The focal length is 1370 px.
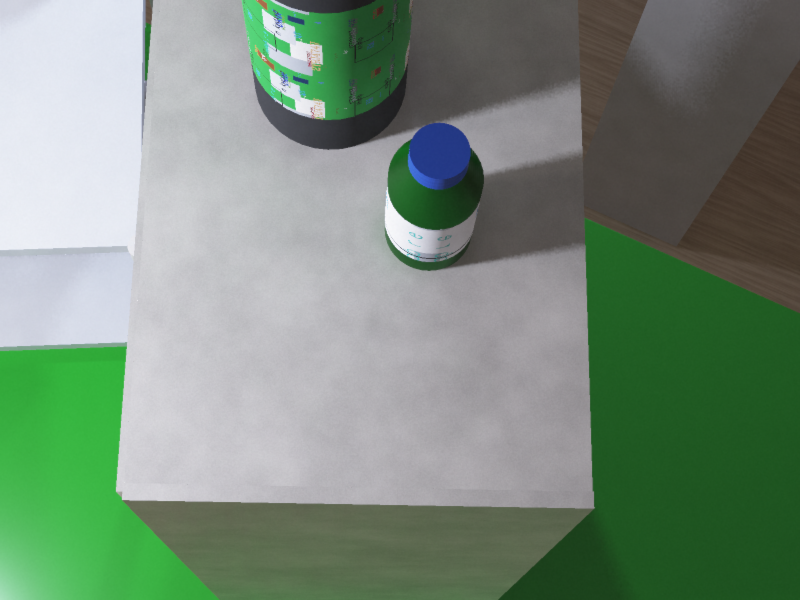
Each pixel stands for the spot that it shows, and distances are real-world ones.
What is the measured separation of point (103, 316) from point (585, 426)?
2.337 ft

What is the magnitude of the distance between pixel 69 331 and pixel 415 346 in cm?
66.6

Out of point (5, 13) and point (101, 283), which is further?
point (101, 283)

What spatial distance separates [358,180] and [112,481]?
626mm

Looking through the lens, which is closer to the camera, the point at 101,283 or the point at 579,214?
the point at 579,214

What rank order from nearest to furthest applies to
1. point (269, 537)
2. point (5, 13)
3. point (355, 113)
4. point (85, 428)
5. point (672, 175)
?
point (355, 113) < point (269, 537) < point (5, 13) < point (85, 428) < point (672, 175)

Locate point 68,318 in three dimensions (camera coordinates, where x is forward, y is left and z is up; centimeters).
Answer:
(133.2, 32.2, -1.8)

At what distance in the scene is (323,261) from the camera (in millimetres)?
762

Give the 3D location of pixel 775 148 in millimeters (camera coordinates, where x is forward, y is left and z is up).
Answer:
(2425, -664, 268)

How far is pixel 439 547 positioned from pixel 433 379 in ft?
0.590

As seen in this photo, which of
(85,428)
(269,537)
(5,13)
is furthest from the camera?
(85,428)

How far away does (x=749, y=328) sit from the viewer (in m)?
1.367

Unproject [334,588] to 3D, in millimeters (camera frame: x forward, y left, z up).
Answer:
(1134, 54, -239)

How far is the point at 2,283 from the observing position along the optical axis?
1340mm

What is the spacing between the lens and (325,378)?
2.434ft

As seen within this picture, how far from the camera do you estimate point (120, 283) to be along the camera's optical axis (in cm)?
134.4

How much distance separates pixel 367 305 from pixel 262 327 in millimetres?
59

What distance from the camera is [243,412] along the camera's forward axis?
0.735 meters

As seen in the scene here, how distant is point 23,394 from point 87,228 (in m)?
0.311

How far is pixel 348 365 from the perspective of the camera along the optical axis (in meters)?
0.745

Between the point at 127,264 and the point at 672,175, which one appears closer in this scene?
the point at 127,264

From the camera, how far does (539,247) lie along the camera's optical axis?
0.769 metres

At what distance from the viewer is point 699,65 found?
1.819 meters
